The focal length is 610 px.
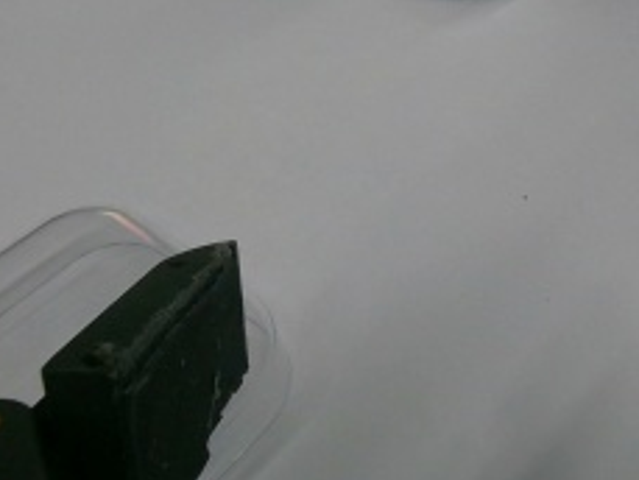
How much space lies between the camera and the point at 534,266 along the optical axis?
194mm

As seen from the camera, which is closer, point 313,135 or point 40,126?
point 313,135

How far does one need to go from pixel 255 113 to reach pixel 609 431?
0.184m

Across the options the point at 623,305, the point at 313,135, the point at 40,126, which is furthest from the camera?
the point at 40,126

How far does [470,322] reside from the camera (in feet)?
0.610

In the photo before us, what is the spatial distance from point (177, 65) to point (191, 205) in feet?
0.291

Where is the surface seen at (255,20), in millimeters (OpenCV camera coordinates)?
(-30, -107, 306)

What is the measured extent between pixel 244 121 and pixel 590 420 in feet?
0.580

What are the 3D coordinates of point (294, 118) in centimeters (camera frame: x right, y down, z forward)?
(-0.9, -5.0, 25.8)

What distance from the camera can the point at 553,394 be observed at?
167mm

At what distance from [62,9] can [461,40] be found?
205mm

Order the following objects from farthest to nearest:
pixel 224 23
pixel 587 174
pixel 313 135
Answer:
pixel 224 23 > pixel 313 135 > pixel 587 174

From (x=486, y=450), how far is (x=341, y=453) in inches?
1.57

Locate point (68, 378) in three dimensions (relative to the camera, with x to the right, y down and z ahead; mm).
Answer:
(-26, 15, 70)

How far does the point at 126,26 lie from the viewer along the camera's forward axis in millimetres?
318

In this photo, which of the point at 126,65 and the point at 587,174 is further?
the point at 126,65

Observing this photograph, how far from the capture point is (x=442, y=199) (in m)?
0.218

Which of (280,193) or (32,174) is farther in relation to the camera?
(32,174)

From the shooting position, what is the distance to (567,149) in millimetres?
223

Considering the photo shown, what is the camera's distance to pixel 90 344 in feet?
0.242

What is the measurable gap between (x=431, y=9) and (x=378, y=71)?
54 mm

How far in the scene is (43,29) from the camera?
32.6 centimetres

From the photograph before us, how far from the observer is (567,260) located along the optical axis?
0.193m
